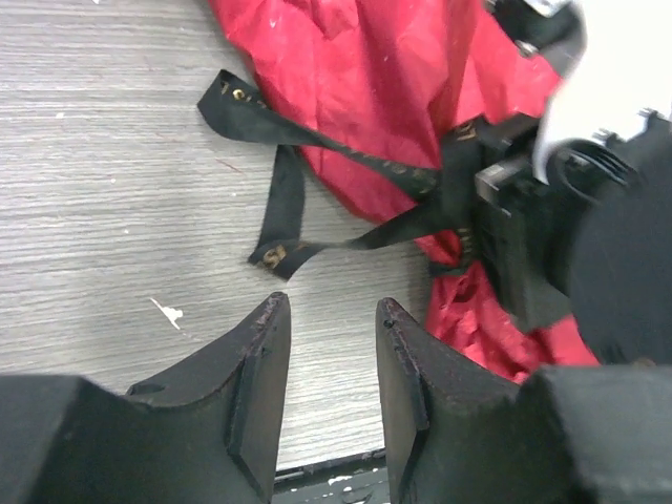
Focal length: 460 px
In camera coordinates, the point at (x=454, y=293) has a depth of 0.28 m.
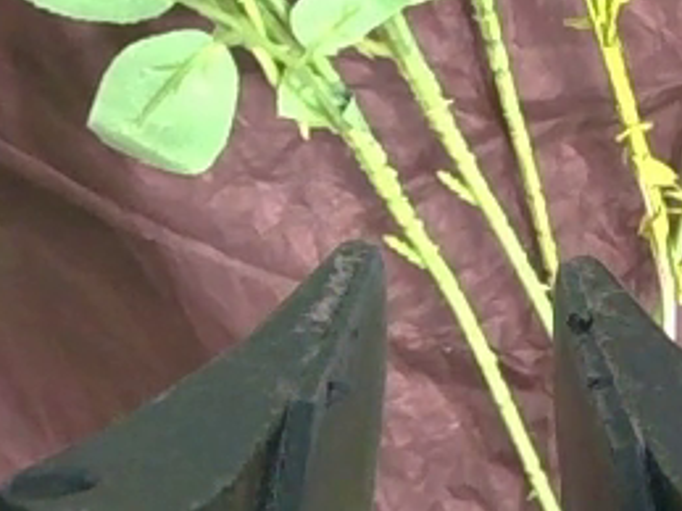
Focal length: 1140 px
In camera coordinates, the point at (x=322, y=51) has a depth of 0.27 m.
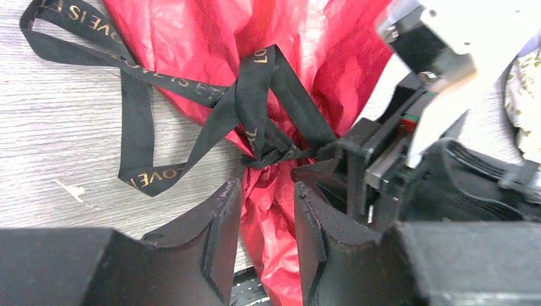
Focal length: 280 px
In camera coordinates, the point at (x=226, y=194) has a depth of 0.12 m.
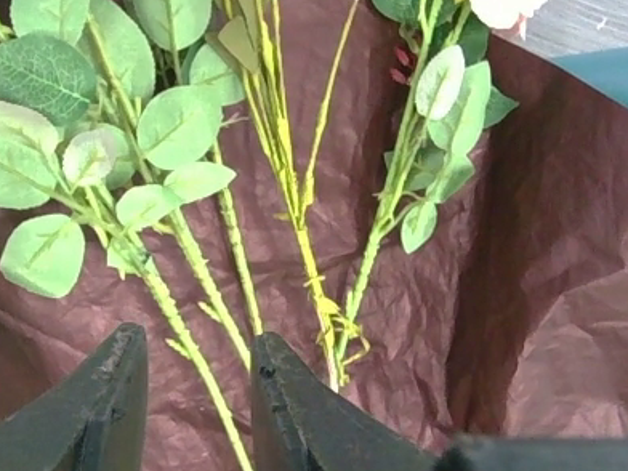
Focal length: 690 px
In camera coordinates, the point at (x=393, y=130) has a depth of 0.41 m.
